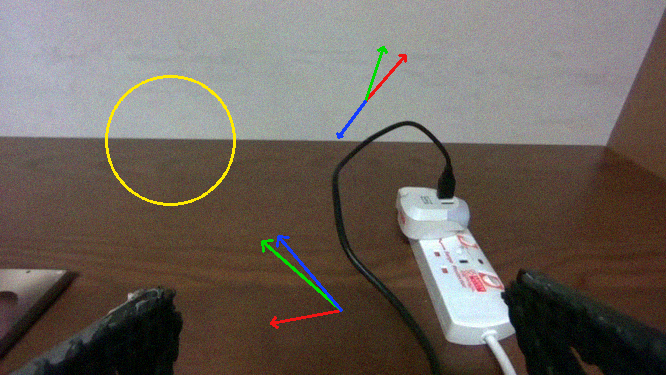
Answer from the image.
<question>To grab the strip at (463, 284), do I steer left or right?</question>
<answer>Right!</answer>
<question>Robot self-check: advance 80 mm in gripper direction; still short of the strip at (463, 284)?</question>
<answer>Yes</answer>
